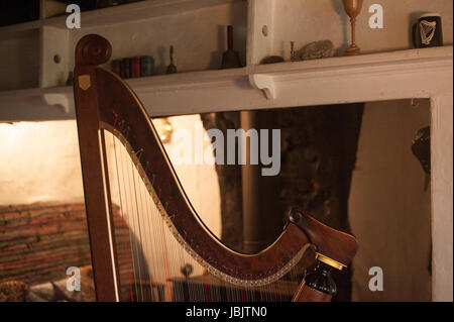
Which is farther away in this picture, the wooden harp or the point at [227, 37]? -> the point at [227, 37]
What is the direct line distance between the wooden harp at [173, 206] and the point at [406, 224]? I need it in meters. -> 0.75 m
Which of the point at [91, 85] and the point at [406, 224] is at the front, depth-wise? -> the point at [91, 85]
